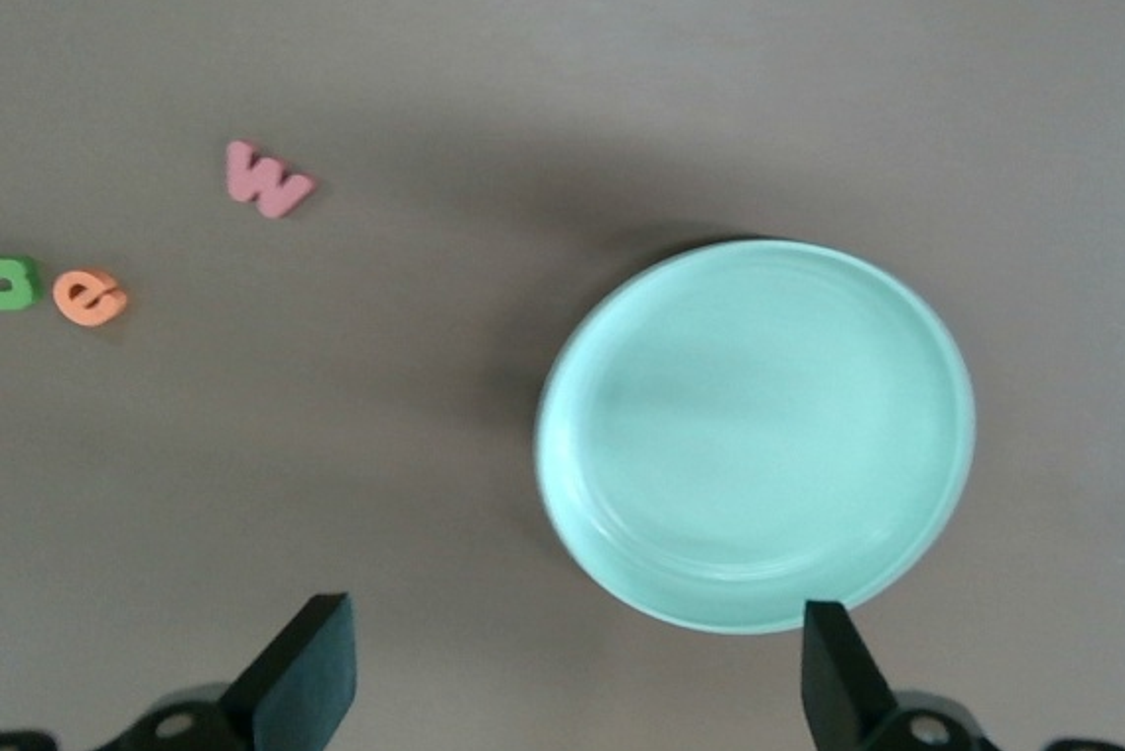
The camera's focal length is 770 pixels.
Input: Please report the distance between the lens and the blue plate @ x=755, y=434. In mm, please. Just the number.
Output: 369
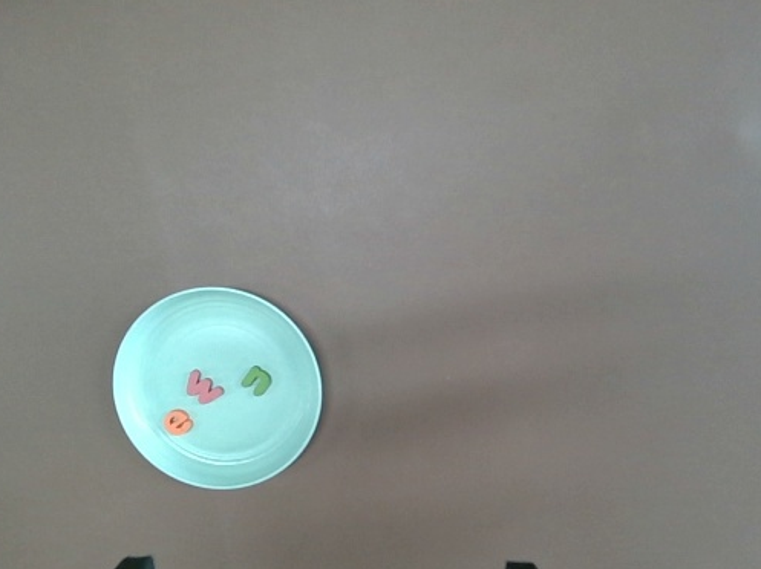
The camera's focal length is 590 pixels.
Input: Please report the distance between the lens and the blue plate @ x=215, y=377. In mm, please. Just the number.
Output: 582
